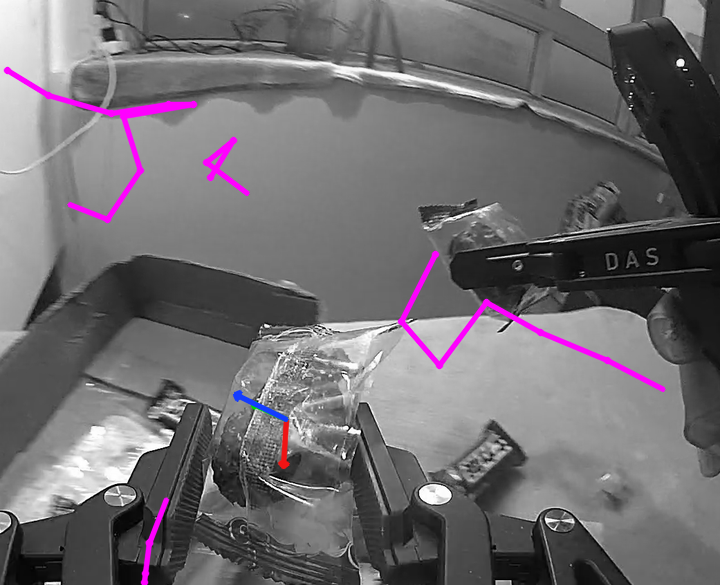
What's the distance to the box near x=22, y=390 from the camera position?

20.3 cm.

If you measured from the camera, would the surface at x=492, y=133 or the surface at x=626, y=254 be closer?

The surface at x=626, y=254.

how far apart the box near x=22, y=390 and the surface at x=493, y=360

38.7 cm.

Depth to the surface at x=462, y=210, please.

22.1 cm.

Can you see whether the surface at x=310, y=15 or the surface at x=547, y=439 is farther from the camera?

The surface at x=310, y=15.

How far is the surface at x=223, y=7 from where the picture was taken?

108.2 cm.

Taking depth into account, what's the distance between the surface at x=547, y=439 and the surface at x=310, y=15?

119.9 cm.

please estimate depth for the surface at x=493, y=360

38.8 cm.

